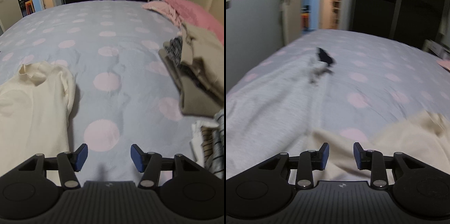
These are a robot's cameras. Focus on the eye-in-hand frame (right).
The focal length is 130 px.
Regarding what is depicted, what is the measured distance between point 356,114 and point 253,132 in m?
0.278

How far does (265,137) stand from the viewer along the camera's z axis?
23.8 centimetres

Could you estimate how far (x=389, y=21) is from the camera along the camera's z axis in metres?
1.750

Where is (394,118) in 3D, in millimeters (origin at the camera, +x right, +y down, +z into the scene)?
(174, 20, 373)

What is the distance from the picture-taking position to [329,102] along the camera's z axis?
400 millimetres

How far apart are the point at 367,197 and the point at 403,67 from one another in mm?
796

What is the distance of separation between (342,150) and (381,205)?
19.3 cm

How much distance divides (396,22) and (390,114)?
7.406 feet

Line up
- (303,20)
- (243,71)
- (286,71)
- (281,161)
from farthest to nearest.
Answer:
(303,20) → (243,71) → (286,71) → (281,161)

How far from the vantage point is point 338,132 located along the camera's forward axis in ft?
1.067

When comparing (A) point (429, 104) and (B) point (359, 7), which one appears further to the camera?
(B) point (359, 7)

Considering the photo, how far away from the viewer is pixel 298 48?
0.768m

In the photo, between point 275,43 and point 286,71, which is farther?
point 275,43

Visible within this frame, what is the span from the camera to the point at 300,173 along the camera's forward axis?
69 millimetres

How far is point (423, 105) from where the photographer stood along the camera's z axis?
43.9cm

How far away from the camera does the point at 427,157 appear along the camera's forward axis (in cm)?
27.2

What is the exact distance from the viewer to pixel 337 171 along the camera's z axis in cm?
24.3

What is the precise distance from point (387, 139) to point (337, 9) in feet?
14.840

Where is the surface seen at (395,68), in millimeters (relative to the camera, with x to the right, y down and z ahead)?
(322, -247, 646)

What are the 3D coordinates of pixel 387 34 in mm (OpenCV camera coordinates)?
(893, -1419, 1935)

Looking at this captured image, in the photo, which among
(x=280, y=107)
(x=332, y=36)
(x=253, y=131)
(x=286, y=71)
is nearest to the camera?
(x=253, y=131)

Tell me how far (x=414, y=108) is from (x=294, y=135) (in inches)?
16.16

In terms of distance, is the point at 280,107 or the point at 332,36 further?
the point at 332,36
